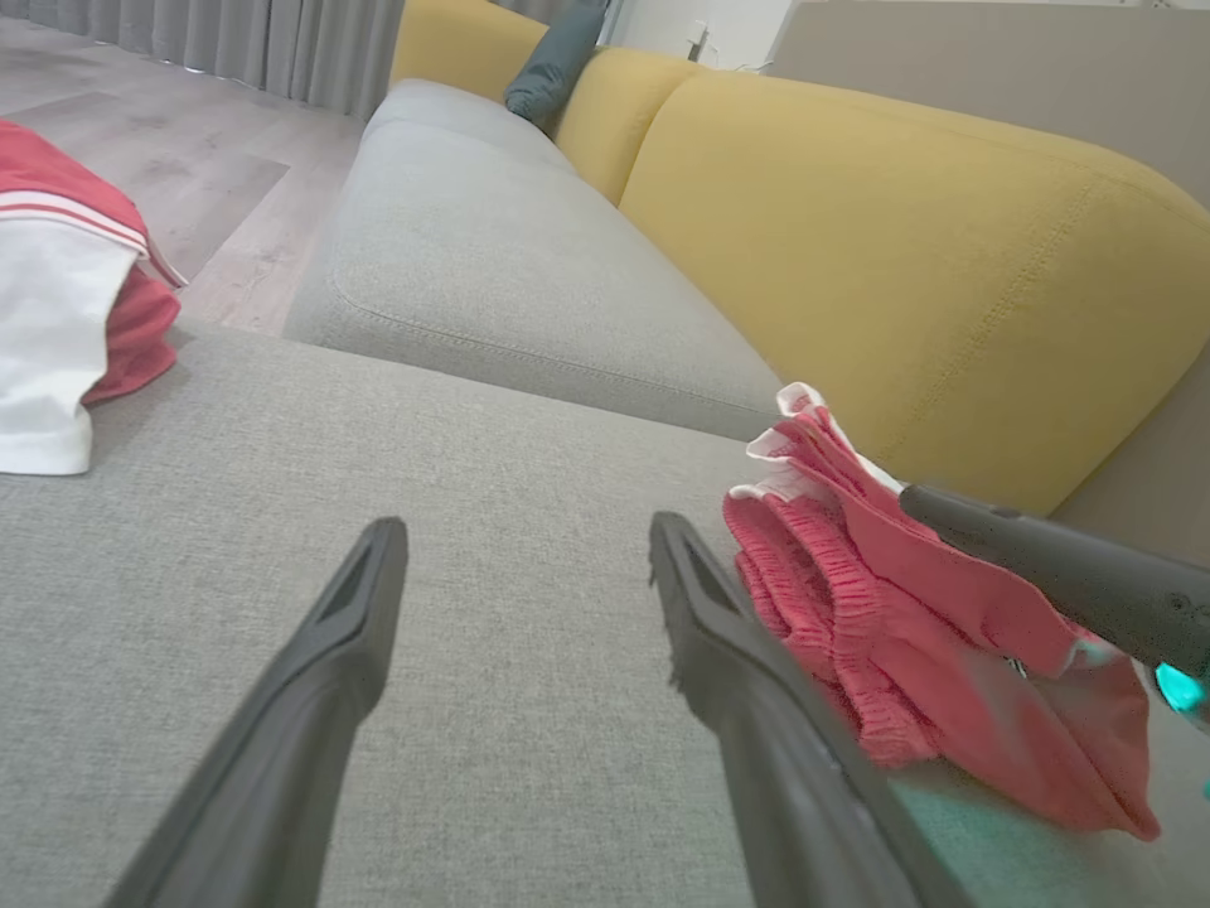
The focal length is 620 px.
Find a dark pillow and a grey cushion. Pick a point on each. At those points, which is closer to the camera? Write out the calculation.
Dark pillow: at (543, 83), depth ~ 209.9 cm
Grey cushion: at (488, 279), depth ~ 62.2 cm
Comparison: 62.2 < 209.9
Closer to the camera: grey cushion
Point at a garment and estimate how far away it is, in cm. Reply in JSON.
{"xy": [903, 619], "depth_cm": 22.0}
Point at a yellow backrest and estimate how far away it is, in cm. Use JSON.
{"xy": [963, 273], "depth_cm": 59.4}
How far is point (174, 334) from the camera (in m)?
0.35
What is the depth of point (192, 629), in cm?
19.1
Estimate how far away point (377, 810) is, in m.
0.17
